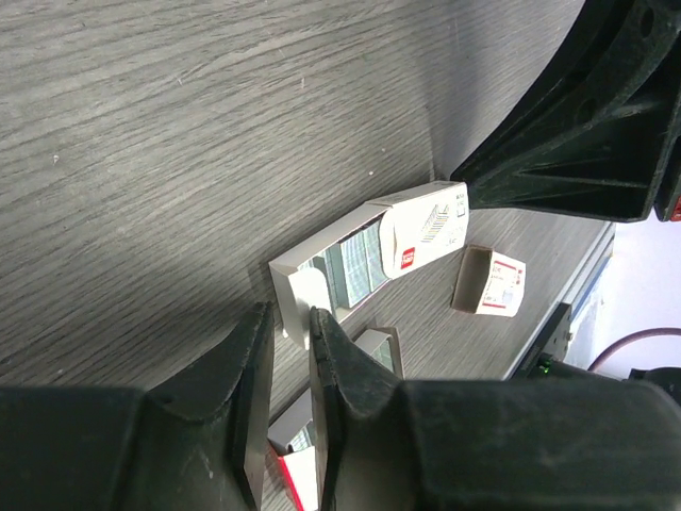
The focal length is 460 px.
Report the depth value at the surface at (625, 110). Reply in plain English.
From the viewpoint of this photo, the surface at (625, 110) is 6.3 inches away.
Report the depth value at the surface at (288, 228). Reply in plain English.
From the viewpoint of this photo, the surface at (288, 228) is 6.1 inches away.
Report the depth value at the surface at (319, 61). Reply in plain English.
From the viewpoint of this photo, the surface at (319, 61) is 5.9 inches away.
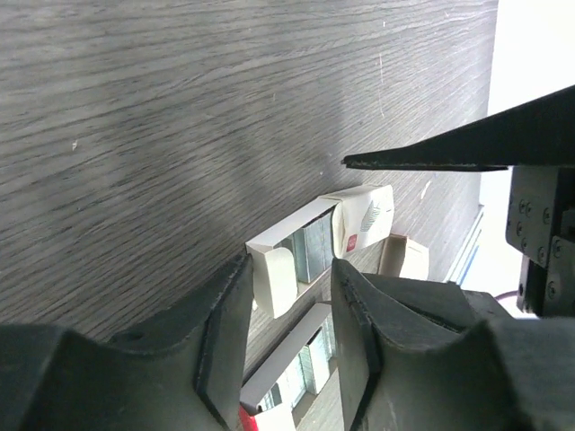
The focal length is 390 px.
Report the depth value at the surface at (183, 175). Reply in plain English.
From the viewpoint of this photo, the surface at (183, 175) is 4.8 inches away.
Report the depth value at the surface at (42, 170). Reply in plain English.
From the viewpoint of this photo, the surface at (42, 170) is 3.5 inches away.
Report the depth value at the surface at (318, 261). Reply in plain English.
From the viewpoint of this photo, the surface at (318, 261) is 6.7 inches away.
